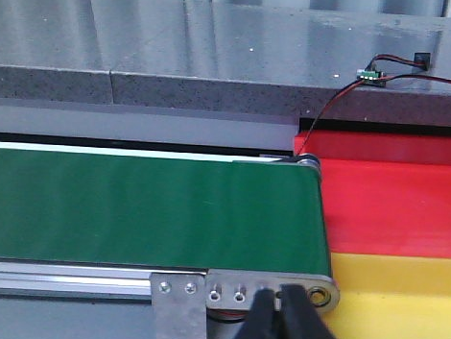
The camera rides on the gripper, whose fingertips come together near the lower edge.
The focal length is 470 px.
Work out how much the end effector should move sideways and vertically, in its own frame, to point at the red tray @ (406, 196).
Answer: right 13.7 cm and down 11.1 cm
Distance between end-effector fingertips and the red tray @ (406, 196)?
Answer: 42.6 cm
